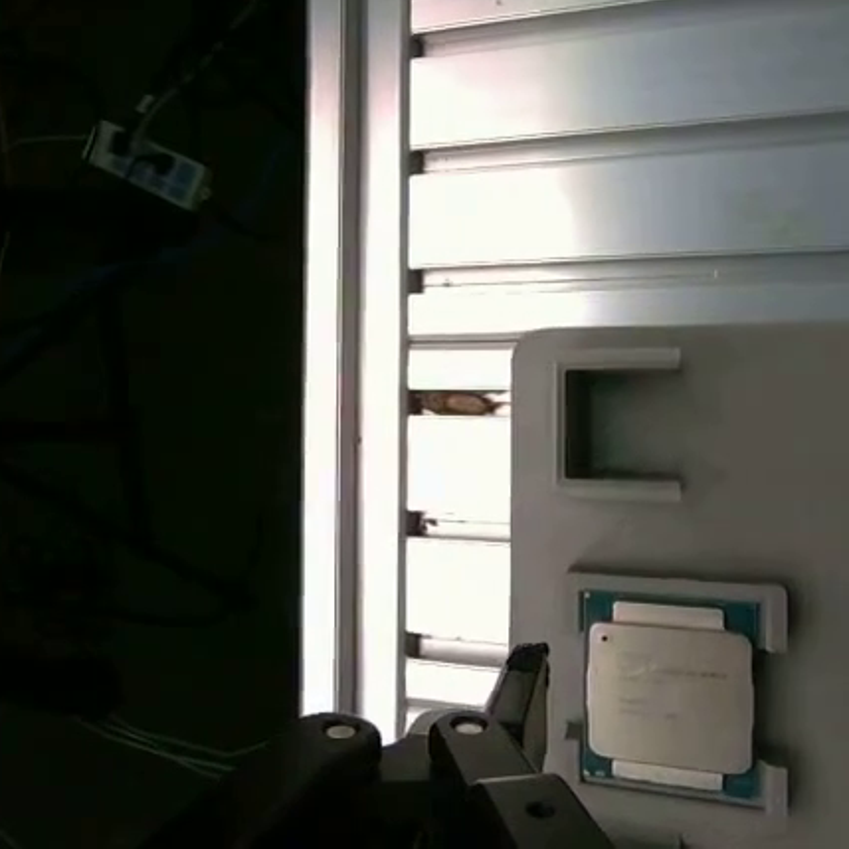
Input: How wide does the chip measure in cm?
Output: 4.3
Input: I'd like the distance from the camera to the chip. Measure in cm.
Output: 21.4
